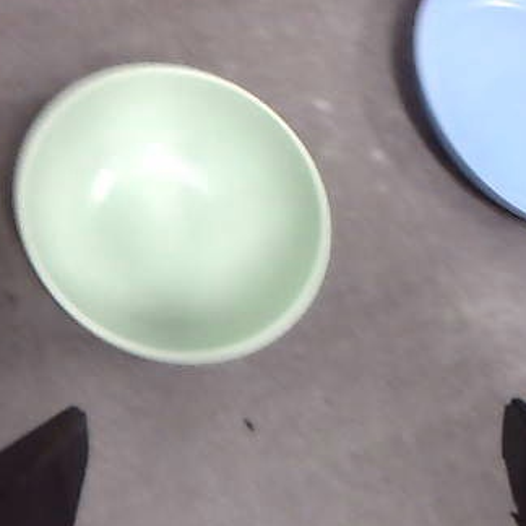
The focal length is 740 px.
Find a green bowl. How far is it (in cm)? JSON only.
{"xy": [172, 205], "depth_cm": 36.9}
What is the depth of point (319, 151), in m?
0.422
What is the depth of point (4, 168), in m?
0.356
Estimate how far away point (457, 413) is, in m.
0.397
